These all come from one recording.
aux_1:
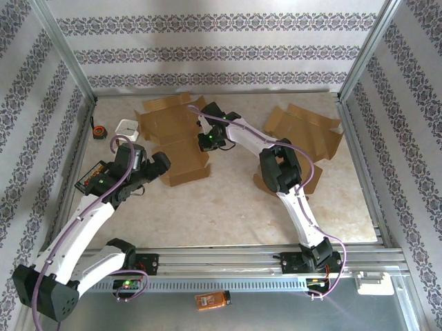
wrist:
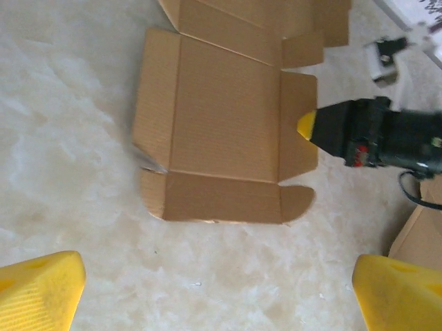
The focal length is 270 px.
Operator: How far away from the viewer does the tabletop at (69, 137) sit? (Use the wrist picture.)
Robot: The range from the camera to the tabletop at (69, 137) is 0.237 m.
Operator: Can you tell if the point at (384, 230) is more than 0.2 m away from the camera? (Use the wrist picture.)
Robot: Yes.
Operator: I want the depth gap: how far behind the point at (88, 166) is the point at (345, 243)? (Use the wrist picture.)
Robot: The depth gap between the point at (88, 166) and the farther point at (345, 243) is 0.141 m.
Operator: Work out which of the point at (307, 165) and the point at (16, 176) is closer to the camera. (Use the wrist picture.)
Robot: Of the point at (307, 165) and the point at (16, 176), nearest the camera position is the point at (16, 176).
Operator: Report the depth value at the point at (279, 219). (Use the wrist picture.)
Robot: The point at (279, 219) appears at a camera distance of 0.330 m.
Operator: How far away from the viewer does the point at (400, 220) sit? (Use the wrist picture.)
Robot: The depth of the point at (400, 220) is 0.449 m.
